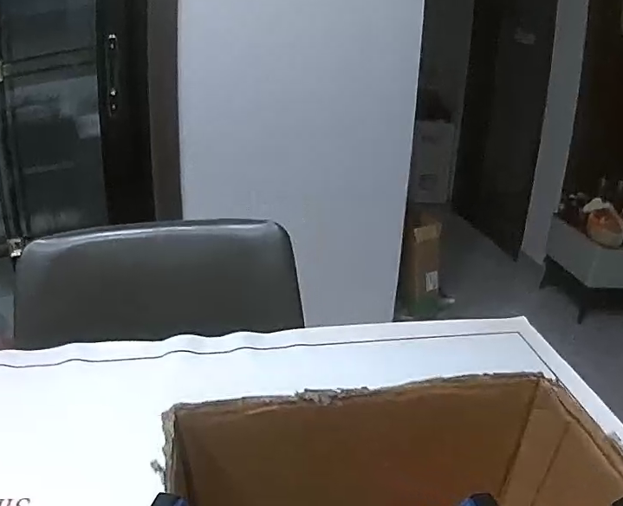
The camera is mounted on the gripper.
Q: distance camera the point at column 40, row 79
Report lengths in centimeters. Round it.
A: around 124 cm
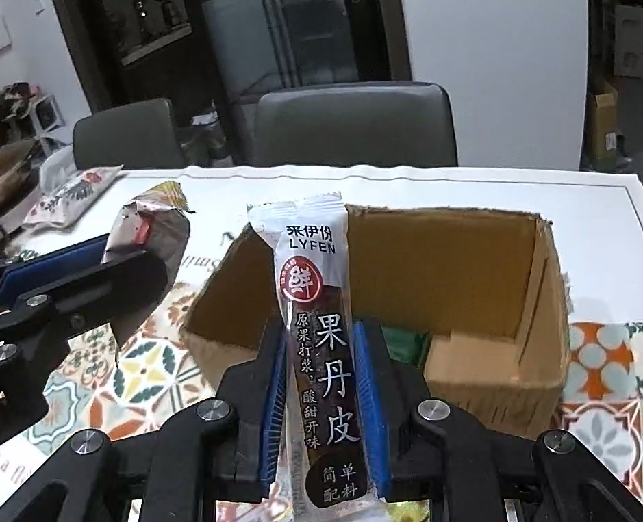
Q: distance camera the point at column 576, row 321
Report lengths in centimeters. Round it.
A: around 37 cm
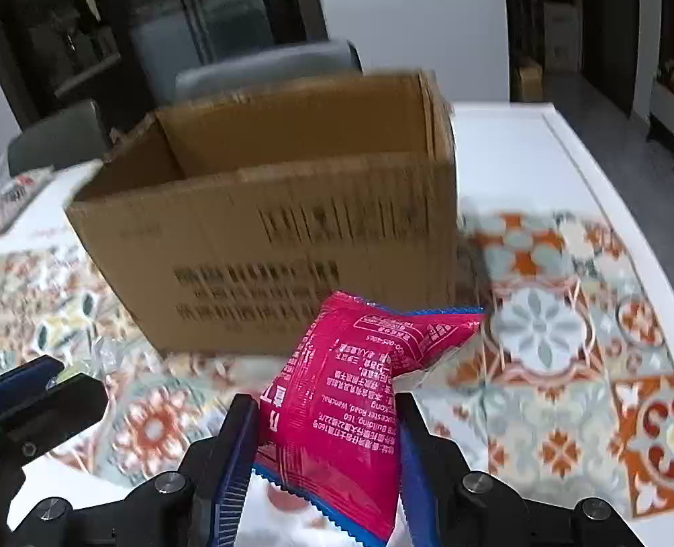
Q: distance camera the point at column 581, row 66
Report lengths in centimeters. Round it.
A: around 272 cm
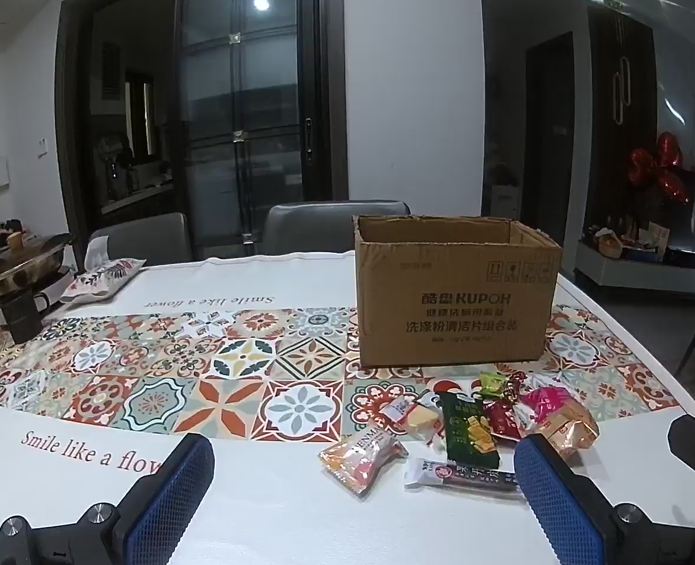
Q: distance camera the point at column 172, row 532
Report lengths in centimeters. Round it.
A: around 7 cm
